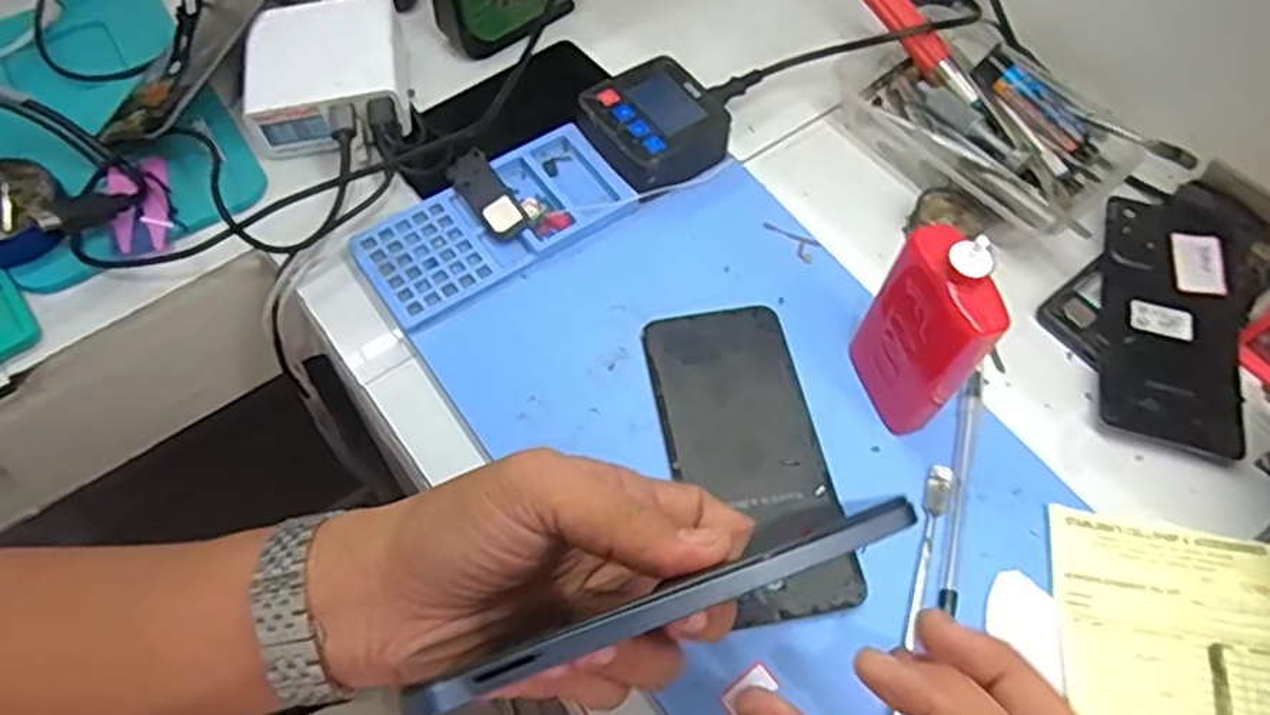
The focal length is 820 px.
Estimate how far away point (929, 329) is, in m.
0.36
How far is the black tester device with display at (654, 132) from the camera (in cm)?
48.0
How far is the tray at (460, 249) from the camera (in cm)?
45.6
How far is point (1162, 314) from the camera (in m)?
0.44
